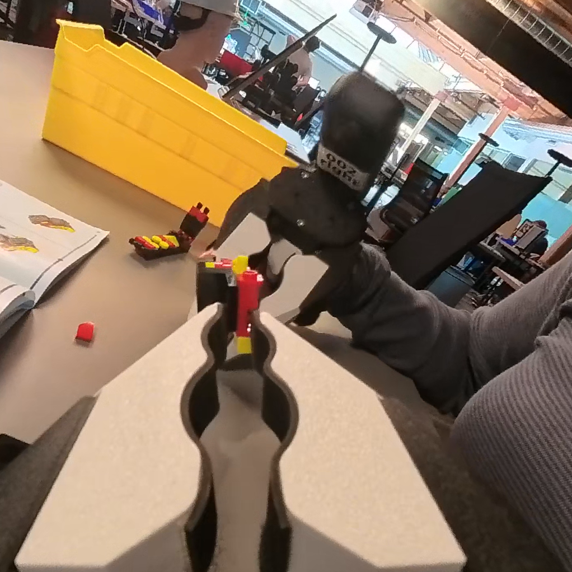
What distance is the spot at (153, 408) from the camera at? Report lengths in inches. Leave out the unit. 3.4
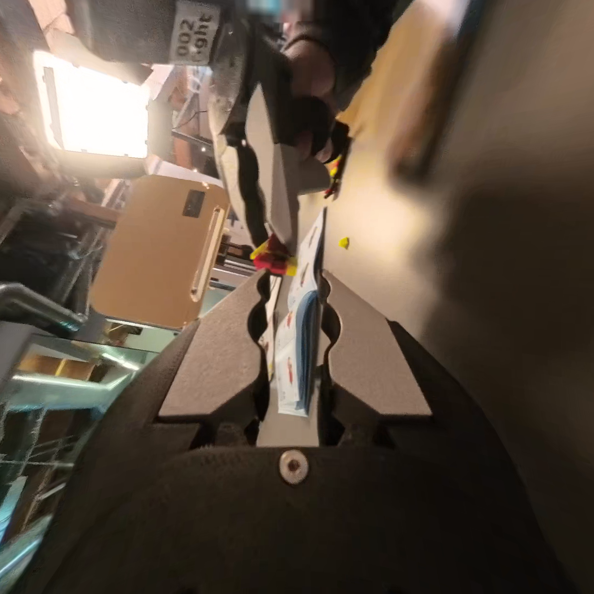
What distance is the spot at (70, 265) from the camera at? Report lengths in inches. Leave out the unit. 116.2
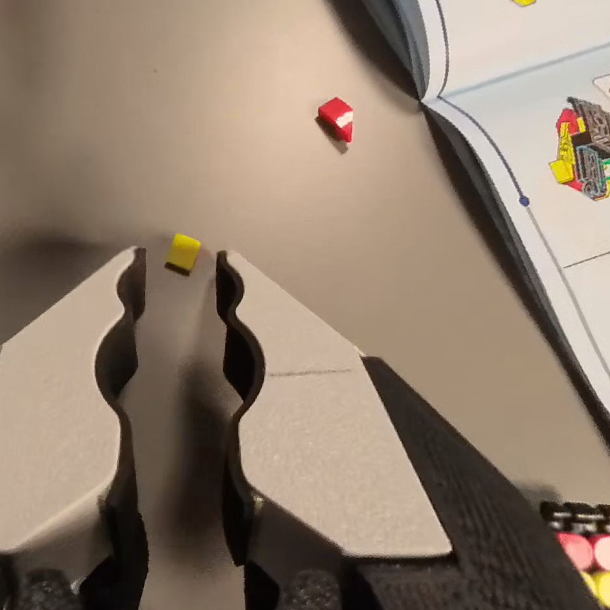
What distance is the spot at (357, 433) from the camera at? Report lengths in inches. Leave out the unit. 3.3
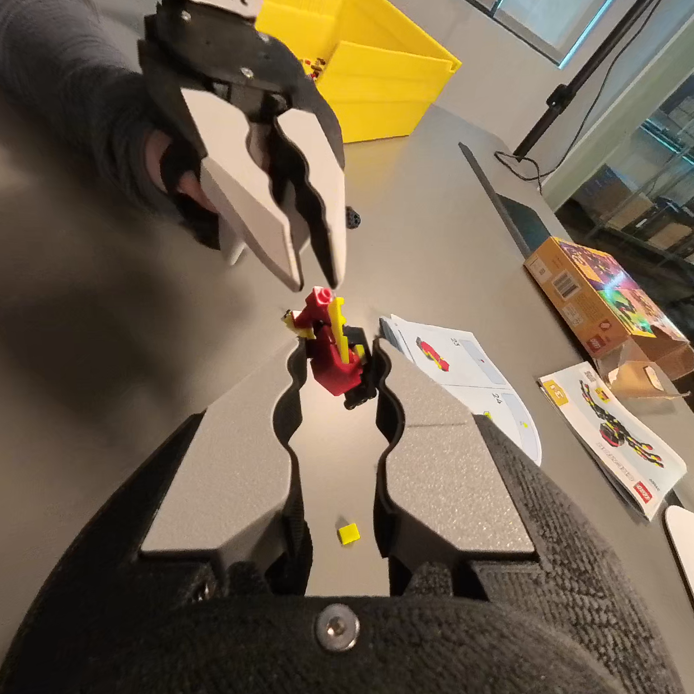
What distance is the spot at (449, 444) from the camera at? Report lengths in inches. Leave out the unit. 3.3
